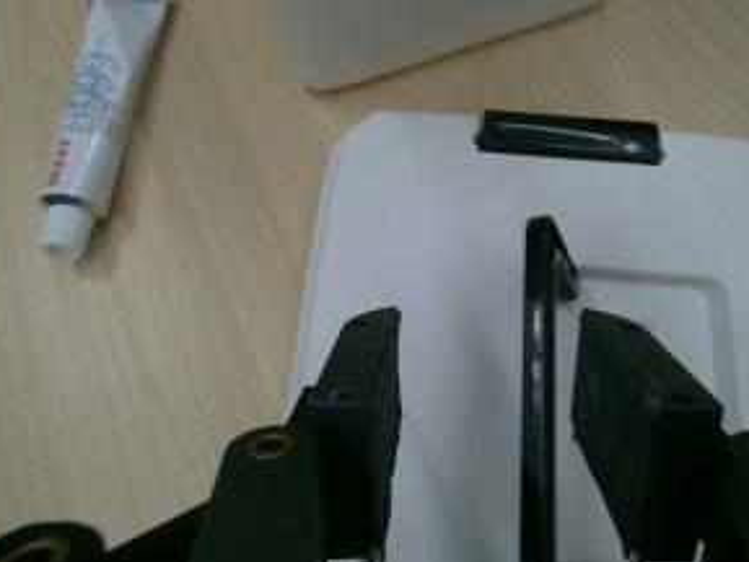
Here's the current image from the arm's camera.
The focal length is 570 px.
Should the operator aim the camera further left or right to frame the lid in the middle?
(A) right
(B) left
B
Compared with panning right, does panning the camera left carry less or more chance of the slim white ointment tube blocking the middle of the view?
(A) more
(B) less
A
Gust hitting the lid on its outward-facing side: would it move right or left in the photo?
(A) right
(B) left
A
